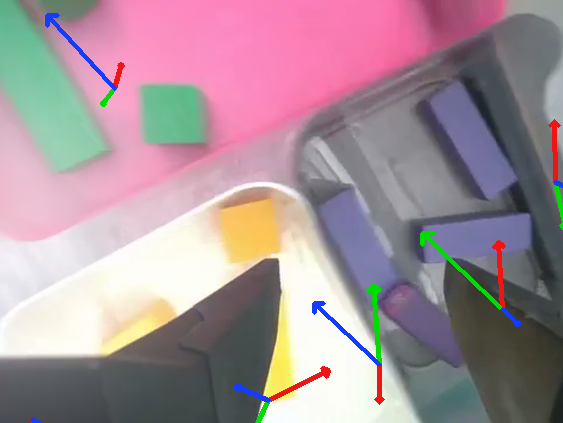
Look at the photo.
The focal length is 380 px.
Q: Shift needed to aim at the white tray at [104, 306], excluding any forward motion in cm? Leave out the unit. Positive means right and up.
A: [-14.1, -7.6]
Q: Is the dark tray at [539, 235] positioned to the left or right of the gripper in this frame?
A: right
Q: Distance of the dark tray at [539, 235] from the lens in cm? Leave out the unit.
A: 25.3
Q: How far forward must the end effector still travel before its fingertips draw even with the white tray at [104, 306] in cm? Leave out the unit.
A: 9.3
